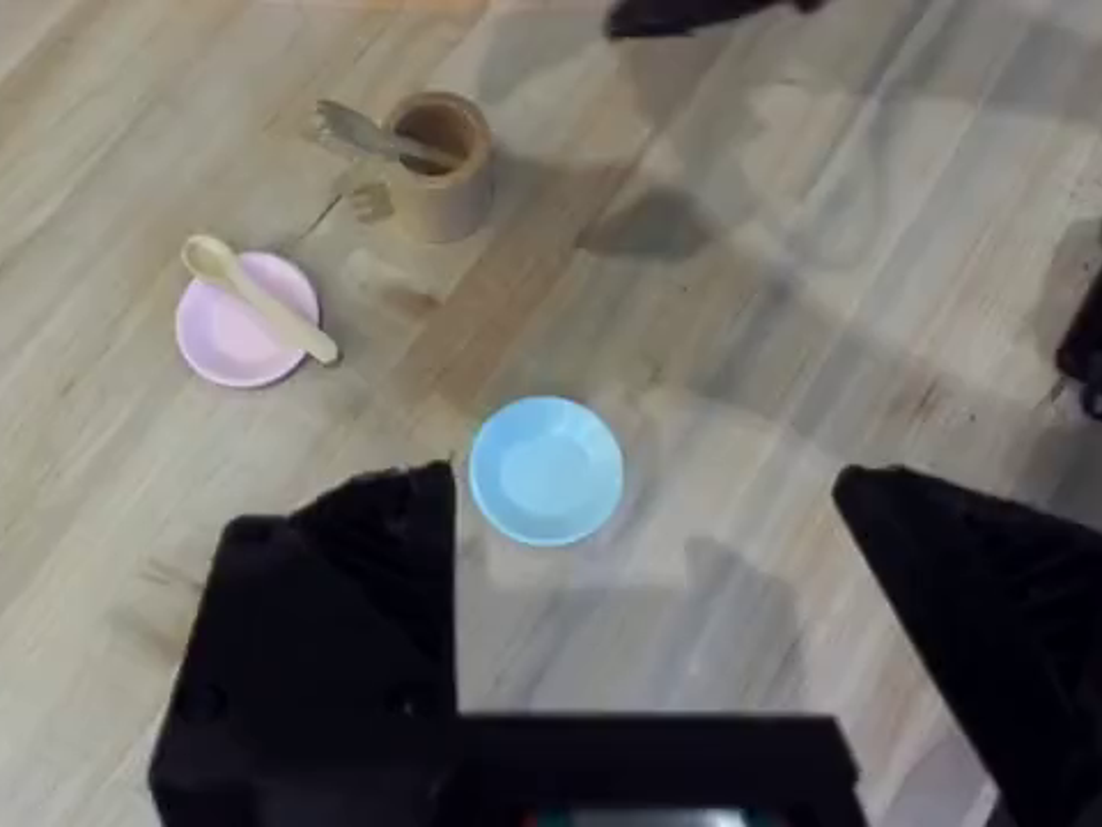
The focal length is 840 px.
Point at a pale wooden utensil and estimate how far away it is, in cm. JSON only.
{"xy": [212, 260], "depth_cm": 46.7}
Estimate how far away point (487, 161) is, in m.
0.437
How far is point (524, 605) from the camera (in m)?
0.423
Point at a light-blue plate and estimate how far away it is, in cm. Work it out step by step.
Pixel: (547, 451)
Edges: (471, 472), (623, 472)
Size in the image = 623 − 471 = 152 px
Real size ≈ 7.8 cm
Depth = focal length × real size ÷ size in the image = 840 × 7.8 ÷ 152 = 43.1 cm
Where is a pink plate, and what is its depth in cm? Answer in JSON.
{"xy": [230, 348], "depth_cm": 46.4}
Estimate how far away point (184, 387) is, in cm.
46.3
